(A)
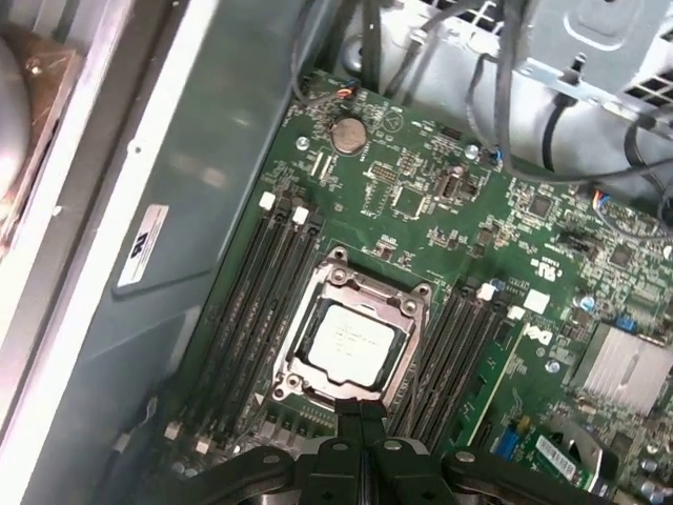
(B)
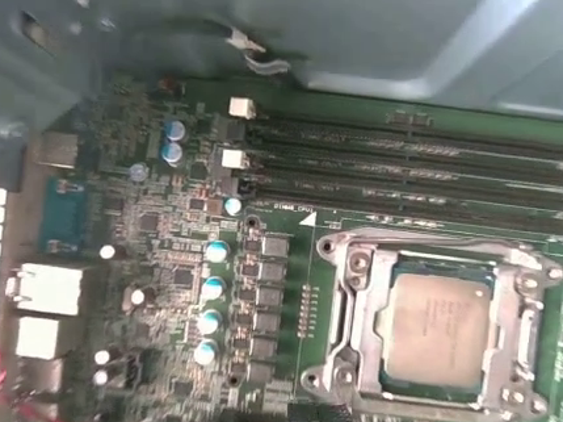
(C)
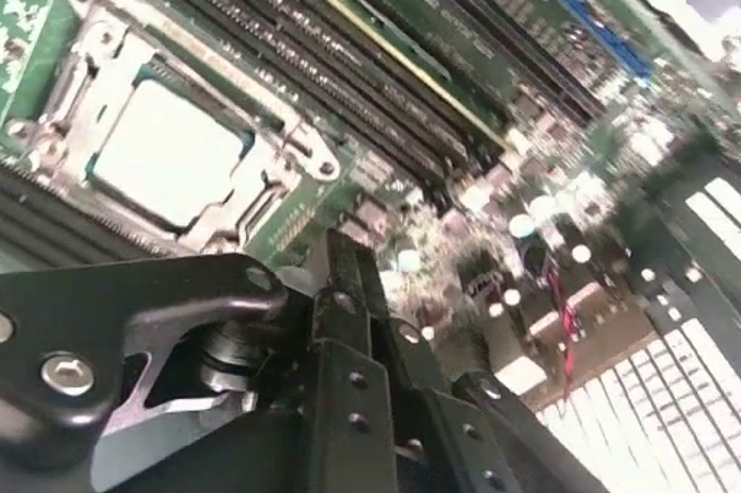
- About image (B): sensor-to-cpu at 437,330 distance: 8 in
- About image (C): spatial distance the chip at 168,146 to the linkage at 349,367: 5 in
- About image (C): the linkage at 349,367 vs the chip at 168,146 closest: the linkage
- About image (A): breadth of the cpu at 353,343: 2 in
